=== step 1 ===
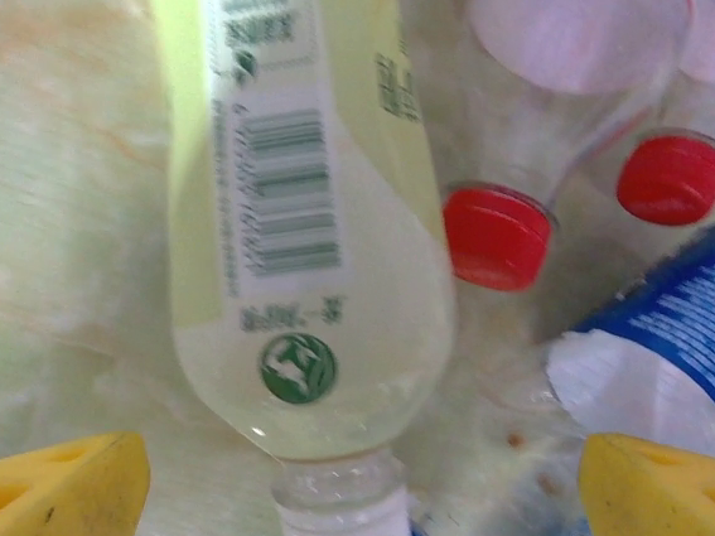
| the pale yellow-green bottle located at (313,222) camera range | 8.7 cm |
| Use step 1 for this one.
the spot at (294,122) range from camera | 8.8 cm |
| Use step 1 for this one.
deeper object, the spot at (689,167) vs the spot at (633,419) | The spot at (689,167) |
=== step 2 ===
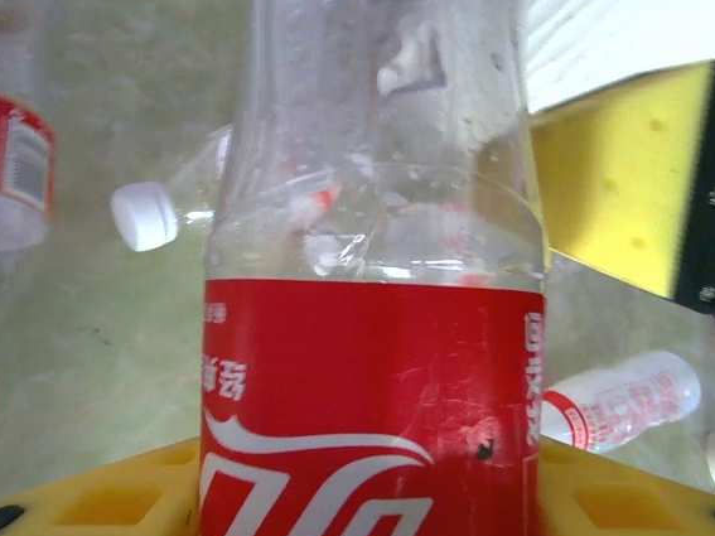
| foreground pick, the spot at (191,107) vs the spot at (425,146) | The spot at (425,146) |
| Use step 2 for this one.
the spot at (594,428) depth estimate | 32.1 cm |
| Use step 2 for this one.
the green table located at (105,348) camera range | 23.6 cm |
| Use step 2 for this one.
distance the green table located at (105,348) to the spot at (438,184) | 22.3 cm |
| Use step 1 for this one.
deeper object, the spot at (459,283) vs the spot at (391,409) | The spot at (459,283) |
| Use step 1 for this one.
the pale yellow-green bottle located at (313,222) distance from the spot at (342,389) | 3.0 cm |
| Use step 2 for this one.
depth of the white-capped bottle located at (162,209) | 23.0 cm |
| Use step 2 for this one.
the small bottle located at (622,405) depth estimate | 33.3 cm |
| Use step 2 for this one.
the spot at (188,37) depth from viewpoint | 33.5 cm |
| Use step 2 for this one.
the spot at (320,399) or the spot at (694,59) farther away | The spot at (694,59) |
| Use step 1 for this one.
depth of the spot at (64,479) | 7.1 cm |
